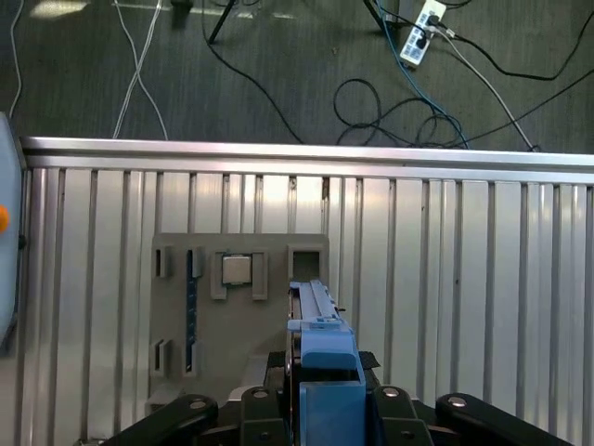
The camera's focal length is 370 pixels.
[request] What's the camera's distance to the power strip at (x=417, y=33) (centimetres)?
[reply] Maybe 127.5 centimetres.
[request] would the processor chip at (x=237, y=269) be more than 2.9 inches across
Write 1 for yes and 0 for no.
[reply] 0
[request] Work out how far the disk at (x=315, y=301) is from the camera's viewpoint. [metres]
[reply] Depth: 0.191 metres.
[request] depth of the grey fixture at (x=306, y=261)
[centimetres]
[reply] About 41.9 centimetres from the camera.
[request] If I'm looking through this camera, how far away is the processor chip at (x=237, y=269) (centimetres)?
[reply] It's about 42.2 centimetres away.
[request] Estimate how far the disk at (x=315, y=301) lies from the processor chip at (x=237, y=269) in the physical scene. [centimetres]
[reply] ~24.3 centimetres
